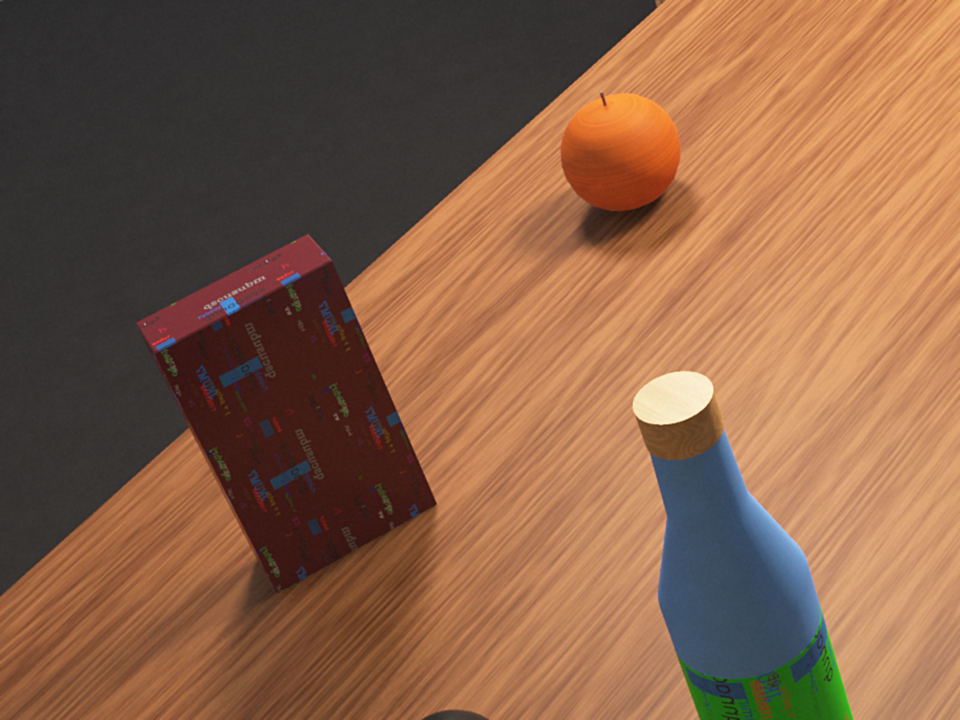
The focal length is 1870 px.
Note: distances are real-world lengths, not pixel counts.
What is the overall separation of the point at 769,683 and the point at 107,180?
292.4 centimetres

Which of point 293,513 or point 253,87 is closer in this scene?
point 293,513

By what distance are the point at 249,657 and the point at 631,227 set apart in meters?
0.403

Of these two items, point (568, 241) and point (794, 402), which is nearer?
point (794, 402)

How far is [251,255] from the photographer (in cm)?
307.7

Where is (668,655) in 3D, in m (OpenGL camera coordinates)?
(0.091, -0.143, -0.903)

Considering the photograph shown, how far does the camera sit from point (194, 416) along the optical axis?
0.967m

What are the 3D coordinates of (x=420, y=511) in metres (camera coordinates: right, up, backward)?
(-0.034, -0.085, -1.052)

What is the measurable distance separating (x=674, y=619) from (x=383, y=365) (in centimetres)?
50.0

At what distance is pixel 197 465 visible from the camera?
1.163 metres

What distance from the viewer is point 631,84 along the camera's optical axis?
54.67 inches

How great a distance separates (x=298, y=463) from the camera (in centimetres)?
100.5

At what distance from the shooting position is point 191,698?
0.988 metres

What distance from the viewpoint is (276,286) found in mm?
957

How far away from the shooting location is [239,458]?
3.244 feet

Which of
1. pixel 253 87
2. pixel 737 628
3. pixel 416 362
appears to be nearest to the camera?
pixel 737 628

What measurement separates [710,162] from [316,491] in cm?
40.3
